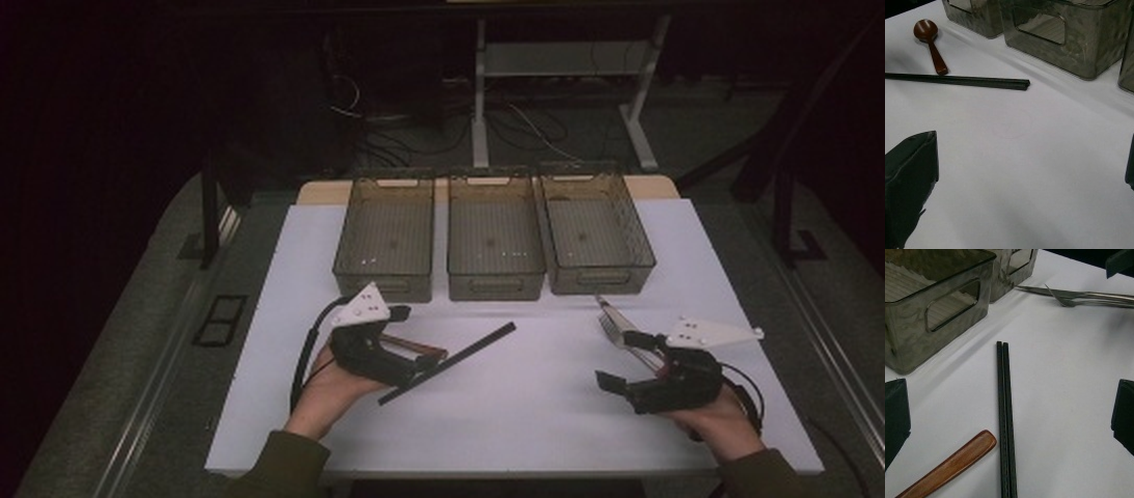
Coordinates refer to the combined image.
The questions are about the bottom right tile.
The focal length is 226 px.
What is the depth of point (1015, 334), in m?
0.286
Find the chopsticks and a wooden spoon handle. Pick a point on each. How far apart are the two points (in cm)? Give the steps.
Chopsticks: pixel (1002, 368), depth ≈ 23.7 cm
Wooden spoon handle: pixel (953, 464), depth ≈ 16.1 cm
Gap in the image plane ≈ 8.1 cm
Depth gap = 23.7 - 16.1 = 7.6 cm
Total distance = sqrt(gap in the image plane^2 + depth gap^2) = sqrt(8.1^2 + 7.6^2) = 11.1 cm
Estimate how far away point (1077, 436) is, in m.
0.196
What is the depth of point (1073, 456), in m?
0.182
